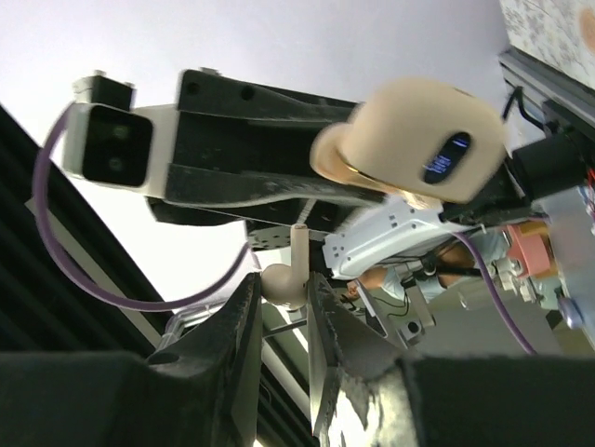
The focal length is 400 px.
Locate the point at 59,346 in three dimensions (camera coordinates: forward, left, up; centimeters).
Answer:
(197.6, 120.3, -62.2)

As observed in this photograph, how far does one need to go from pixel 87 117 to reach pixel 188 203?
2.72 inches

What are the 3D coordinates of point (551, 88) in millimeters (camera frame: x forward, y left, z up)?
(475, -296, 158)

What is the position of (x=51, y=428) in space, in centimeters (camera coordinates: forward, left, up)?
(2.9, 1.8, -1.5)

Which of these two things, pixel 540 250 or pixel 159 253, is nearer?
pixel 540 250

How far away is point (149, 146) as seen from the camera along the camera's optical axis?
0.771ft

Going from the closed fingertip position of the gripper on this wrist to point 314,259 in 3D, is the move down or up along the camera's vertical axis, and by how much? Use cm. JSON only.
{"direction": "down", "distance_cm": 3.3}

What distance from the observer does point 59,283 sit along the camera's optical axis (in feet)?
6.441

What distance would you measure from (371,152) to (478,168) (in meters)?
0.036

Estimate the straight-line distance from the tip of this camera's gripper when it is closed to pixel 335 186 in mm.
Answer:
42

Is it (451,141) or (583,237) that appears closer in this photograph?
(451,141)

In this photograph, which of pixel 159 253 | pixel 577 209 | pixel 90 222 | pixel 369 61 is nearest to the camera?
pixel 577 209

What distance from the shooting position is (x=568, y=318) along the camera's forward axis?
79.1cm

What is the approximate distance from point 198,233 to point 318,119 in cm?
82.5

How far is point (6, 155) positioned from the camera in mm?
1892

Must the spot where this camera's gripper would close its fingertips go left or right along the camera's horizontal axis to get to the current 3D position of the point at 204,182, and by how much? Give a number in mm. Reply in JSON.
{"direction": "left", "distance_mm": 44}

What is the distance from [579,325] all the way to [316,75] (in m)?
0.693

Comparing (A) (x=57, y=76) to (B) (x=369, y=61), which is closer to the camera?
(B) (x=369, y=61)

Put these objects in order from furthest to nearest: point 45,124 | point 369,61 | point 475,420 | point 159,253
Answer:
point 159,253 > point 45,124 > point 369,61 > point 475,420

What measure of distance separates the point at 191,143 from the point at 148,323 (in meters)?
2.410

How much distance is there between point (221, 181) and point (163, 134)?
5.4 cm

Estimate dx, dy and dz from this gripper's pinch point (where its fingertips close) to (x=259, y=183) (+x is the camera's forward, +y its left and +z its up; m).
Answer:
(0.042, 0.013, 0.039)

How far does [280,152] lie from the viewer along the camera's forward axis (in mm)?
224

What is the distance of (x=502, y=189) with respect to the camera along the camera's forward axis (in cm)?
42.4

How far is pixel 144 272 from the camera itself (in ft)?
3.462

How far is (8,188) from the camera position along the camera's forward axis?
187.5 centimetres

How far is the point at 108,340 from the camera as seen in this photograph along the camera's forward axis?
2.199 meters
